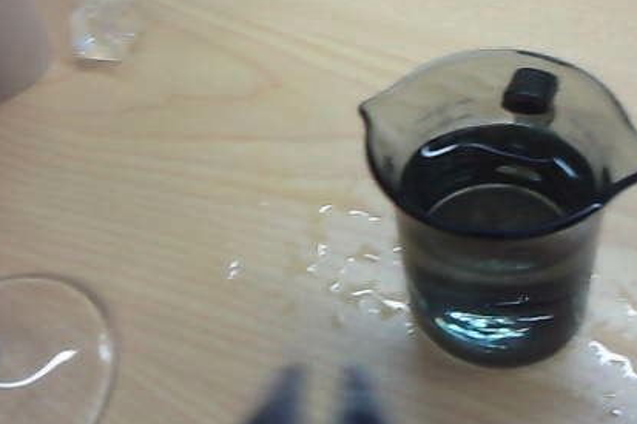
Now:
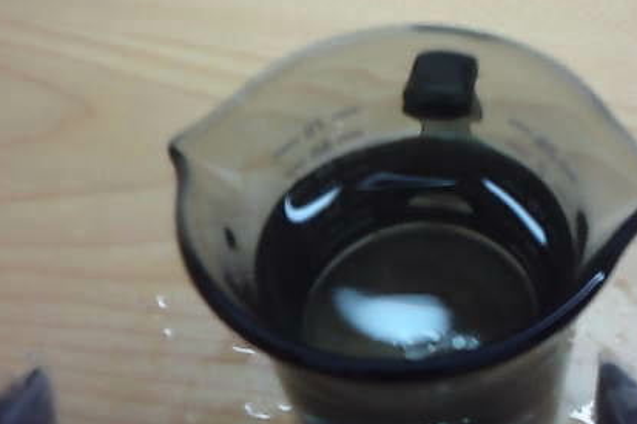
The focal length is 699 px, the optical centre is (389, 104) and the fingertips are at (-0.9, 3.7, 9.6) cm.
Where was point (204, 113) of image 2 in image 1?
[373, 92]
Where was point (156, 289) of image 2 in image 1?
[319, 208]
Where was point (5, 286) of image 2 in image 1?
[221, 193]
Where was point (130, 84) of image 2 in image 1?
[306, 67]
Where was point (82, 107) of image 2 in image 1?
[272, 80]
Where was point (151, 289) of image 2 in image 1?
[316, 208]
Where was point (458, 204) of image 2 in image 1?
[530, 174]
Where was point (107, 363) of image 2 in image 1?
[285, 248]
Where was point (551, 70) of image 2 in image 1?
[599, 89]
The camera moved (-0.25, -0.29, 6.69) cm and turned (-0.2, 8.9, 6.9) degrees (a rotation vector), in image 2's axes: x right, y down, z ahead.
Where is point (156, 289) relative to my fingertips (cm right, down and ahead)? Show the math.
In image 1: (319, 208)
Lens distortion: small
With the camera's turn undone = (319, 208) rotated by (0.2, -8.9, -6.9) degrees = (220, 223)
Shift in y = 223 - 289 = -66 px
Pixels from centre = 223 - 104 = 119 px
Depth = (focal length * move down - pixels from centre * move ahead) / shift = (699 * (-0.29) - 119 * 6.69) / (-66) = (-202.71 - 796.11) / (-66) = -998.82 / (-66) = 15.1 cm
Right of the camera = (x - centre x) * depth / focal length = (156 - 389) * 15.1 / 699 = -5.0 cm
Down from the camera = (y - centre y) * depth / focal length = (289 - 104) * 15.1 / 699 = 4.0 cm
From the fingertips = (right, down, depth) - fingertips = (-5.0, 4.0, 15.1) - (-0.9, 3.7, 9.6) = (-4.1, 0.3, 5.5) cm
Would the fingertips close on that exact spot? no
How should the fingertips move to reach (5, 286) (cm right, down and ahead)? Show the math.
In image 1: (221, 193)
Lens distortion: small
With the camera's turn undone = (221, 193) rotated by (0.2, -8.9, -6.9) degrees = (114, 222)
Shift in x = 114 - 5 = 109 px
Pixels from centre = 114 - 389 = -275 px
Depth = (focal length * move right - pixels from centre * move ahead) / shift = (699 * (-0.25) - (-275) * 6.69) / 109 = (-174.75 - (-1839.75)) / 109 = 1665 / 109 = 15.3 cm
Right of the camera = (x - centre x) * depth / focal length = (5 - 389) * 15.3 / 699 = -8.4 cm
Down from the camera = (y - centre y) * depth / focal length = (286 - 104) * 15.3 / 699 = 4.0 cm
From the fingertips = (right, down, depth) - fingertips = (-8.4, 4.0, 15.3) - (-0.9, 3.7, 9.6) = (-7.5, 0.3, 5.7) cm
Would the fingertips close on that exact spot? no
